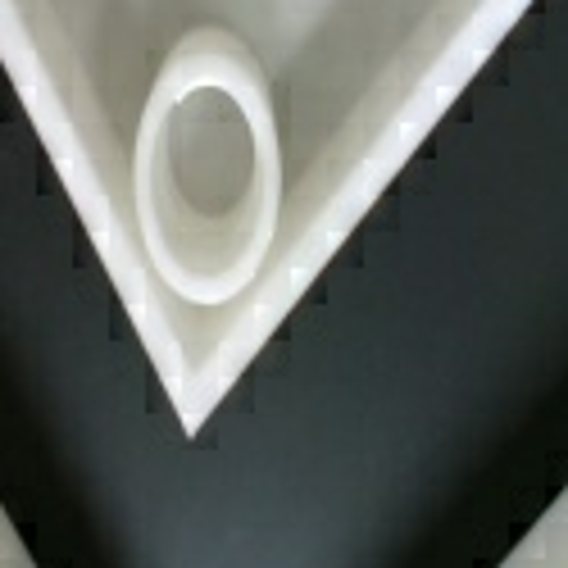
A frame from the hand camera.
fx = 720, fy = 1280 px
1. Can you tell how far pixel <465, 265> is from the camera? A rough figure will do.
I'd say 195 millimeters.
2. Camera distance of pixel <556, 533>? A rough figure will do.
Pixel <556, 533> sits about 195 millimeters away.
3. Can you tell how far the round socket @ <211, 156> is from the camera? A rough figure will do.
About 183 millimeters from the camera.
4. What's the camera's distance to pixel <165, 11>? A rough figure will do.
It's 174 millimeters away.
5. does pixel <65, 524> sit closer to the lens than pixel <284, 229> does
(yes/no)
no
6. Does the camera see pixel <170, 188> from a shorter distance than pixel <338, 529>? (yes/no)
yes
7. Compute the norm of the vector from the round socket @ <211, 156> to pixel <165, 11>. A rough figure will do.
It's about 23 millimeters.
